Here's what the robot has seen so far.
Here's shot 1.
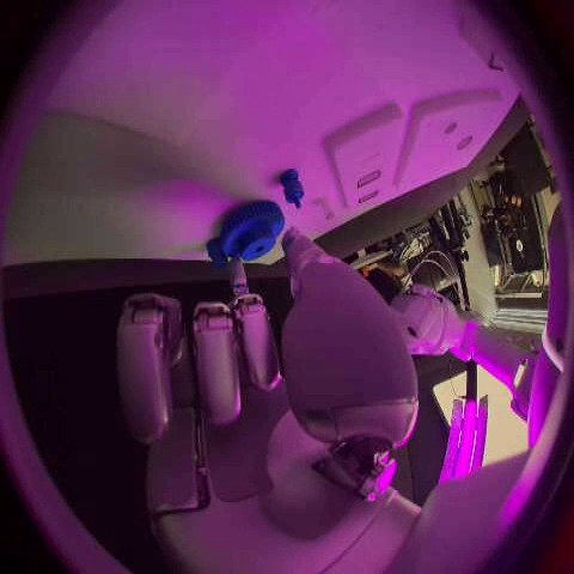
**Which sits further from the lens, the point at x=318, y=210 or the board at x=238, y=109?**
The point at x=318, y=210.

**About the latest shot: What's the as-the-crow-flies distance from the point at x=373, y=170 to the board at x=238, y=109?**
0.115 metres.

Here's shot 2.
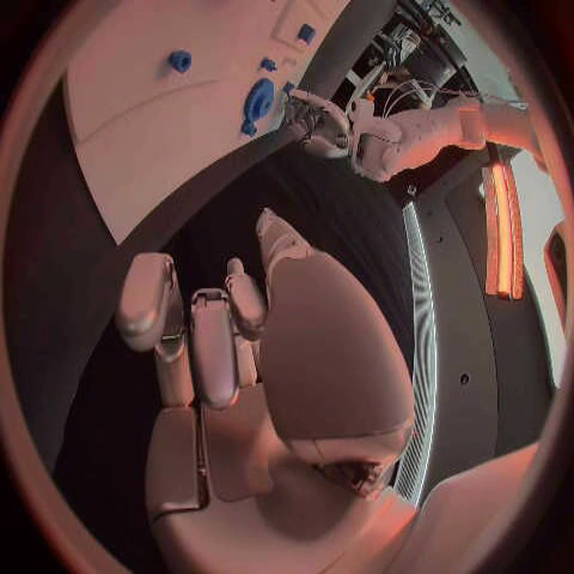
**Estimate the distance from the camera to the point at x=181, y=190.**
0.194 metres.

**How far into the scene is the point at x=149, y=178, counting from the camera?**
0.122 metres.

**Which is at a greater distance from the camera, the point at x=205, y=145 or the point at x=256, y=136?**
The point at x=256, y=136.

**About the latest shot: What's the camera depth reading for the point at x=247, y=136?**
0.248 metres.

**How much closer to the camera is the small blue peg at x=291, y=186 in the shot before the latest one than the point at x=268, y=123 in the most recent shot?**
0.178 metres.

